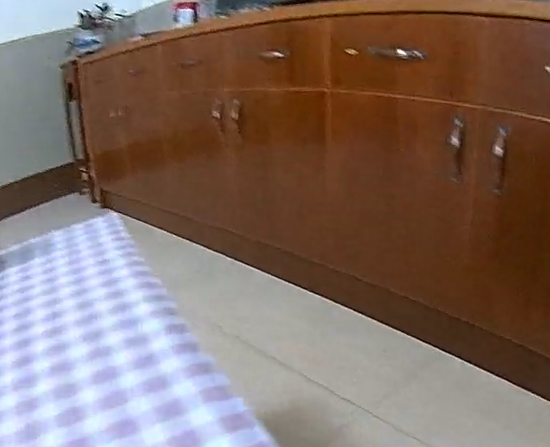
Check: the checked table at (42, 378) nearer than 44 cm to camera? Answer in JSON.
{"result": true}

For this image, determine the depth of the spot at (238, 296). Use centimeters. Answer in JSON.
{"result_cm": 134.6}

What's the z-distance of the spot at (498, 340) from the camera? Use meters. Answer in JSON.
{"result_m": 0.906}

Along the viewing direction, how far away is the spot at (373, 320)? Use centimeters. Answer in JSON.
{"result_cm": 117.4}

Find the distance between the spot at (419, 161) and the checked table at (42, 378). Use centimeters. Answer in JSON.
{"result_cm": 82.5}

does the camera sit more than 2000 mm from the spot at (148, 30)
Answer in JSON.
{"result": true}

